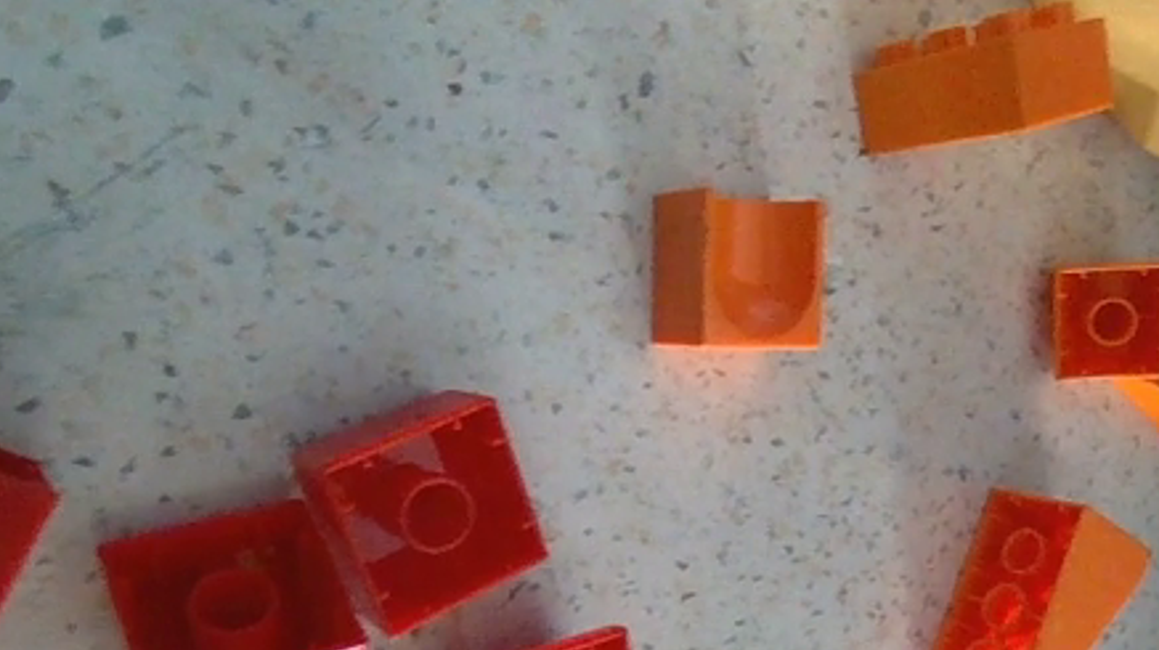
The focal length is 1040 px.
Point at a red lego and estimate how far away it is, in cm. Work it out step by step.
Position in the image: (417, 489)
Edge pixels: (385, 418), (473, 593)
Size in the image = √((473 - 385)² + (593 - 418)²) = 196 px
Actual size ≈ 3.3 cm
Depth = focal length × actual size / size in the image = 1040 × 3.3 / 196 = 17.5 cm
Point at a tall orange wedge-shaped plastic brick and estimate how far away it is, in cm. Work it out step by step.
Position in the image: (1054, 569)
Edge pixels: (958, 585), (1093, 640)
Size in the image = √((1093 - 958)² + (640 - 585)²) = 146 px
Actual size ≈ 3.8 cm
Depth = focal length × actual size / size in the image = 1040 × 3.8 / 146 = 27.1 cm
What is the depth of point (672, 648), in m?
0.234
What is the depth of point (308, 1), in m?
0.171
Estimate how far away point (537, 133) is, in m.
0.198
